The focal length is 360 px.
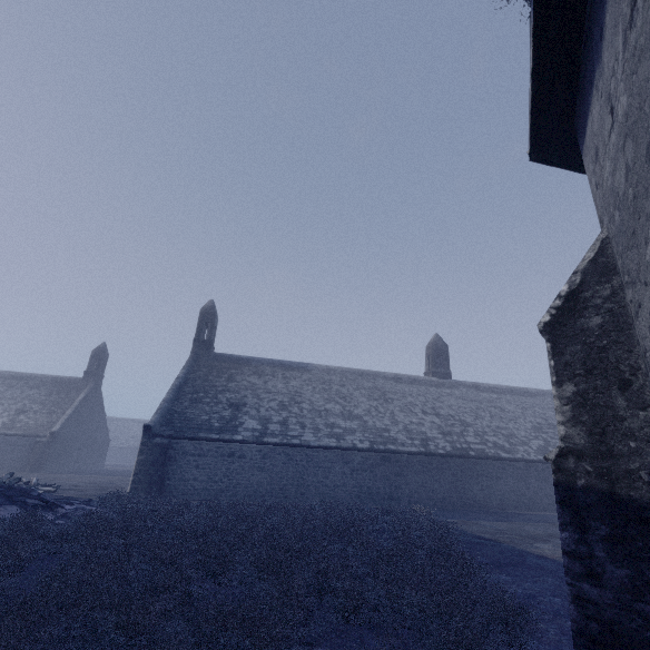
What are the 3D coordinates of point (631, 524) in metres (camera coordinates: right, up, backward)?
(3.39, -2.22, -3.88)

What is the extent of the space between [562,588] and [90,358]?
1713 inches

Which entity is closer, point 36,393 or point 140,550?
point 140,550

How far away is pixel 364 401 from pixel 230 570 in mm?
18853

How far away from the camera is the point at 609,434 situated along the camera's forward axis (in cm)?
425

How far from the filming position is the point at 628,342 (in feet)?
14.1

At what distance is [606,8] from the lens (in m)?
3.77

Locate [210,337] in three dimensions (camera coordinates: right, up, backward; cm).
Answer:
(-823, -96, -2580)

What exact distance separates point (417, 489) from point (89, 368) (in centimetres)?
3568

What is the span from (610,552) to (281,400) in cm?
1936

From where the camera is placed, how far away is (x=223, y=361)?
25315mm

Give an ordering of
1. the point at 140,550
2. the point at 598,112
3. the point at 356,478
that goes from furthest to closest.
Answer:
1. the point at 356,478
2. the point at 140,550
3. the point at 598,112

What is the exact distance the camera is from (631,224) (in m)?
3.87

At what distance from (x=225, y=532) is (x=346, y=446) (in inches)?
471

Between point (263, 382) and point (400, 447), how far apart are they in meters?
9.67

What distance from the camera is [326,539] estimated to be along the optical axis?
8111 millimetres

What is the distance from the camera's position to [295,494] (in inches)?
716

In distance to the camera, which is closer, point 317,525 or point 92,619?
point 92,619

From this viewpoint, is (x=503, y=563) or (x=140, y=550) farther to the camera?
(x=503, y=563)

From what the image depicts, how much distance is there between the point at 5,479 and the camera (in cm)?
1595

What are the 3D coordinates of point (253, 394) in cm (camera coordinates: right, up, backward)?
(-448, -438, -2226)

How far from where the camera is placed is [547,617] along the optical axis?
17.1 feet

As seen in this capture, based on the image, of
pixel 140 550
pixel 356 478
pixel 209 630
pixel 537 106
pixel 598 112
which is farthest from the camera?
pixel 356 478
